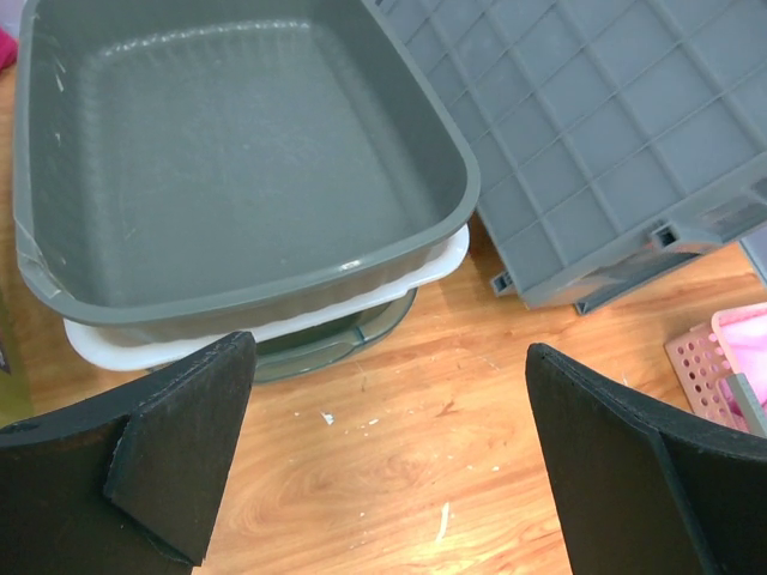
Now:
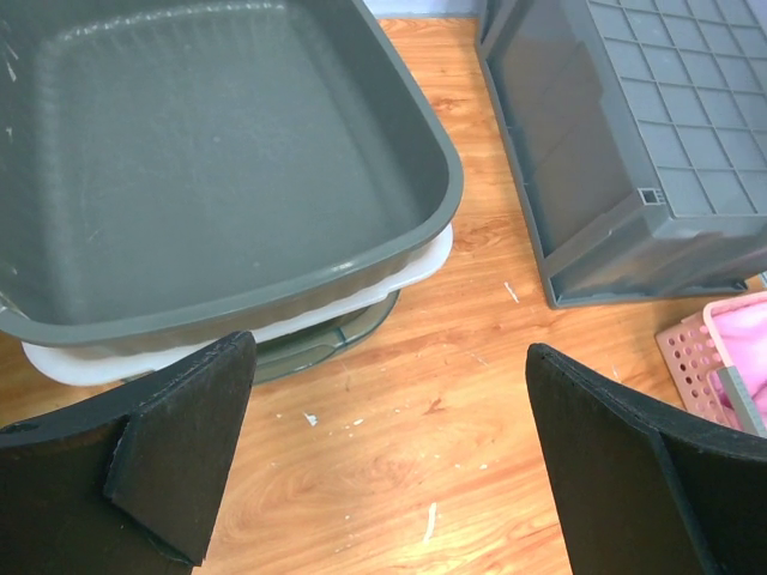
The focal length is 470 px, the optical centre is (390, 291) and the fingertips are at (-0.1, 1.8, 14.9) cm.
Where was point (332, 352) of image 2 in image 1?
[350, 351]
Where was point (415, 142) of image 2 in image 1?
[434, 149]
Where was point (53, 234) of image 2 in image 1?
[94, 231]
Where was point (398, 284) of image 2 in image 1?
[417, 281]
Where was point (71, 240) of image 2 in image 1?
[110, 237]
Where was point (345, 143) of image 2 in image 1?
[366, 151]
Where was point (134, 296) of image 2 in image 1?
[167, 288]
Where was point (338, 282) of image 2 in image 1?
[362, 273]
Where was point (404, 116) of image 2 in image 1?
[424, 126]
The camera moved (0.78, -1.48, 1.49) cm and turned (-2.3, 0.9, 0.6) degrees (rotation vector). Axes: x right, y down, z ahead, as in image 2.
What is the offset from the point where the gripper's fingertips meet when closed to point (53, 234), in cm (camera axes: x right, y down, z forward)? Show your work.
In image 1: (94, 231)
Lens distortion: small
Corrected for the turn = (94, 231) rotated by (2.3, -0.9, -0.6) degrees = (81, 214)
Shift in x = 81 − 53 = 28 px
Pixels from centre = 81 − 390 = -309 px
Depth = (focal length × move right − pixels from centre × move ahead) ÷ shift = (470 × 0.78 − (-309) × 1.49) ÷ 28 = (366.6 − (-460.41)) ÷ 28 = 827.01 ÷ 28 = 29.5 cm
Right of the camera ≈ -21.5 cm
Down from the camera ≈ -3.7 cm
Offset = (right, down, depth) − fingertips = (-21.5, -3.7, 29.5) − (-0.1, 1.8, 14.9) = (-21.4, -5.5, 14.6) cm
Is that point where the fingertips would close? no
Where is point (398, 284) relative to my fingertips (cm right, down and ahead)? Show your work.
In image 1: (417, 281)
Lens distortion: small
Corrected for the turn = (417, 281) rotated by (2.3, -0.9, -0.6) degrees = (409, 262)
Shift in y = 262 − 284 = -22 px
Pixels from centre = 262 − 291 = -29 px
Depth = (focal length × move down − pixels from centre × move ahead) ÷ shift = (470 × (-1.48) − (-29) × 1.49) ÷ (-22) = (-695.6 − (-43.21)) ÷ (-22) = -652.39 ÷ (-22) = 29.7 cm
Right of the camera = (x − centre x) × depth ÷ focal length = (398 − 390) × 29.7 ÷ 470 = 0.5 cm
Down from the camera = (y − centre y) × depth ÷ focal length = (284 − 291) × 29.7 ÷ 470 = -0.4 cm
Offset = (right, down, depth) − fingertips = (0.5, -0.4, 29.7) − (-0.1, 1.8, 14.9) = (0.6, -2.2, 14.8) cm
Is that point where the fingertips would close? no
